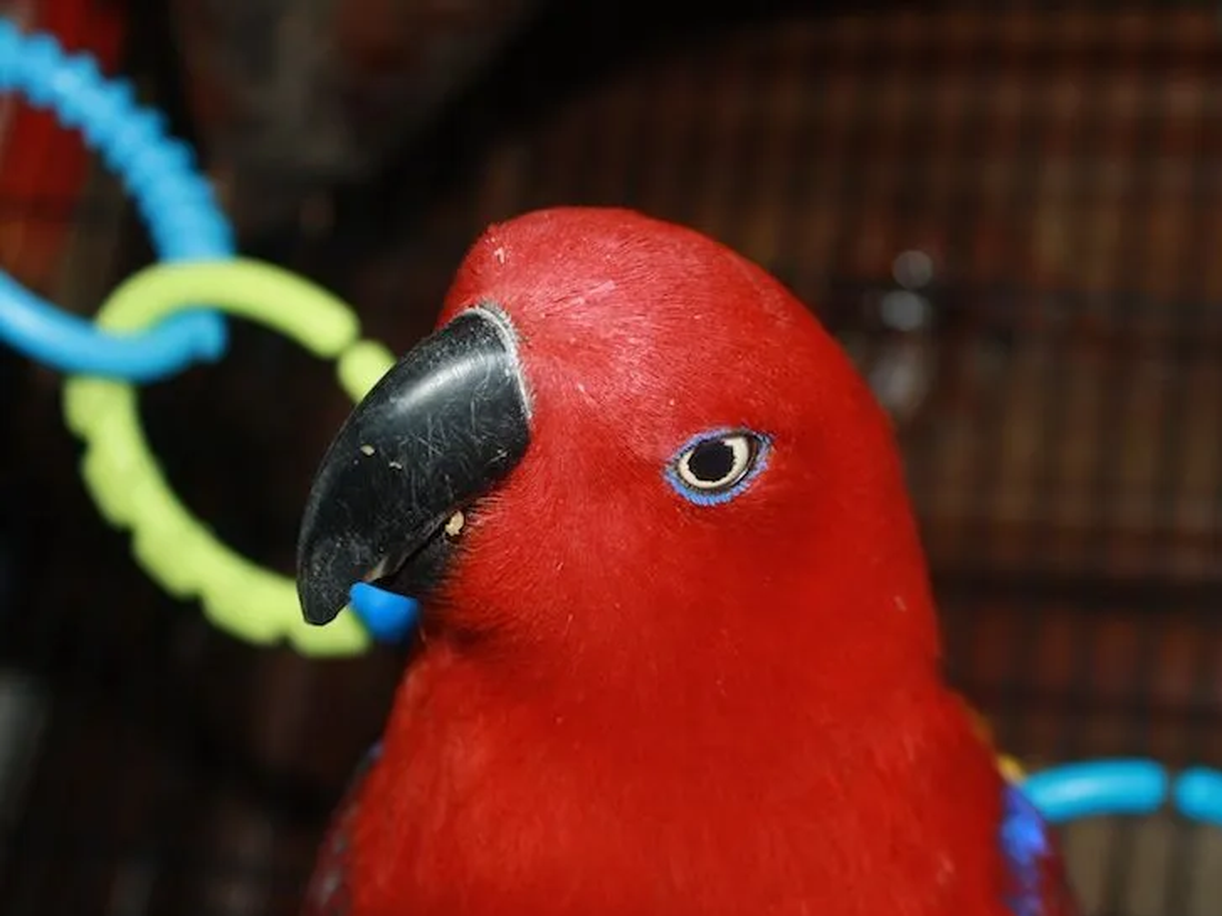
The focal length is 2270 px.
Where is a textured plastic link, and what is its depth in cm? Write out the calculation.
Location: (150, 488)
Edges: (207, 263), (217, 626)
Size in the image = sqrt((217 - 207)^2 + (626 - 263)^2) = 363 px
Real size: about 4.4 cm
Distance from the camera = focal length * real size / size in the image = 2270 * 4.4 / 363 = 27.5 cm
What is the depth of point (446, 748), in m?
0.237
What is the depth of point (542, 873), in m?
0.230
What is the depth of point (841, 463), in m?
0.227
